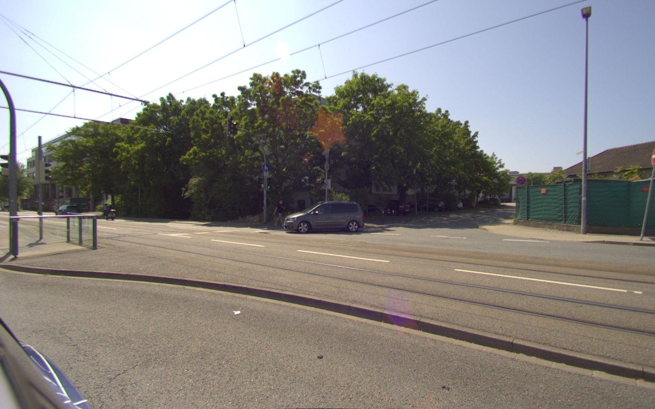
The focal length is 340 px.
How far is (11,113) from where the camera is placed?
10961 millimetres

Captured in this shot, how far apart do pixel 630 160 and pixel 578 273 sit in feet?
120

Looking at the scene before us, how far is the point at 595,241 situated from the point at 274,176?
20189 mm

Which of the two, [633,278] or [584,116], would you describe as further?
[584,116]

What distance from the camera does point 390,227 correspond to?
22.0 meters

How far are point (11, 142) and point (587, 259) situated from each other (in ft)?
57.3

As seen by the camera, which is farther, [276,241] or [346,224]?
[346,224]

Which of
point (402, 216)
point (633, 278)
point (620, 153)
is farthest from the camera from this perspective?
point (620, 153)

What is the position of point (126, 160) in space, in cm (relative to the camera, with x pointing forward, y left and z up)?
(3362, 1940, 416)

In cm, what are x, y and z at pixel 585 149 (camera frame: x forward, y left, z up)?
(1457, -1125, 225)

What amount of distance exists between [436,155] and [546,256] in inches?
1082

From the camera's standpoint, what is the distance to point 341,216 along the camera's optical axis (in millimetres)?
17816

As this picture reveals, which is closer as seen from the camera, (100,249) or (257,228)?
(100,249)

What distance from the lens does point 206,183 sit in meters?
29.3

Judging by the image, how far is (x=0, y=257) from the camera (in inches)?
399

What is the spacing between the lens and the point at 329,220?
17588 mm

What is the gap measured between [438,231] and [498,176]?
43.5 m

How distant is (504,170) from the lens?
61.1 m

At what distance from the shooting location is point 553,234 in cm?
1515

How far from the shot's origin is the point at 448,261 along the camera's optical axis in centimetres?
821

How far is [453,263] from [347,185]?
20.8 metres

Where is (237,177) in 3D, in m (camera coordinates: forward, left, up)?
(25.94, 6.43, 1.95)

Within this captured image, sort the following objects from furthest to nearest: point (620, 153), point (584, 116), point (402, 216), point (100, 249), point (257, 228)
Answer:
1. point (620, 153)
2. point (402, 216)
3. point (257, 228)
4. point (584, 116)
5. point (100, 249)
